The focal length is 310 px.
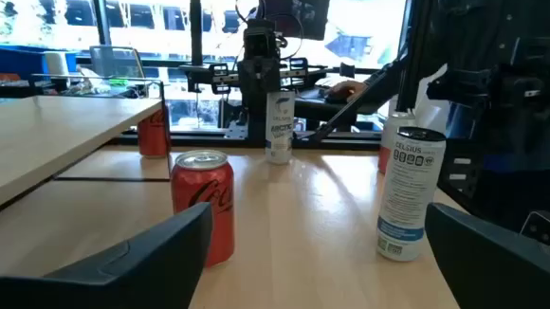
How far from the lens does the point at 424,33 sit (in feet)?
2.232

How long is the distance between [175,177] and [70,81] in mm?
2202

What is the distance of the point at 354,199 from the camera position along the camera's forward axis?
51.6 centimetres

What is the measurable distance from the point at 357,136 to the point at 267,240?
1.704 ft

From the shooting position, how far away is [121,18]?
294.1cm

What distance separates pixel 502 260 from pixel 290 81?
55.3cm

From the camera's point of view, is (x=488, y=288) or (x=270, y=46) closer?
(x=488, y=288)

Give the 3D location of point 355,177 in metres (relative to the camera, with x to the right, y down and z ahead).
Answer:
(0.160, 0.047, 0.605)

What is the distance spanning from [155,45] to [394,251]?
3197 millimetres

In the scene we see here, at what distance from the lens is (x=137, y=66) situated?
2.910 meters

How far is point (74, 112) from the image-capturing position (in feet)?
1.334

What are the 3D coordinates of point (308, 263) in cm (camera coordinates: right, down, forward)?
(4.0, 12.9, 35.6)

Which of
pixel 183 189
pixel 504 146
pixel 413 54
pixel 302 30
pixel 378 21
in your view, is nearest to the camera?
pixel 183 189

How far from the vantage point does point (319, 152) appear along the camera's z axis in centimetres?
74.6

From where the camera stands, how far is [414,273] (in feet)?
1.129

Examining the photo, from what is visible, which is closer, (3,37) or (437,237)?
(437,237)

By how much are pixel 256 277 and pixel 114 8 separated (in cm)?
331.0

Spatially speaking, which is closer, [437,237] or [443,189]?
[437,237]

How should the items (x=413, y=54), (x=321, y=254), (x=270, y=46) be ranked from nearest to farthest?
1. (x=321, y=254)
2. (x=270, y=46)
3. (x=413, y=54)

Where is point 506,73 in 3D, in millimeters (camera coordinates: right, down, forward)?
(523, -183, 666)

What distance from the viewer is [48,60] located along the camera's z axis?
2.146 m

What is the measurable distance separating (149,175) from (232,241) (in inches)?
11.65

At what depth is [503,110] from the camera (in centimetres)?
72.8
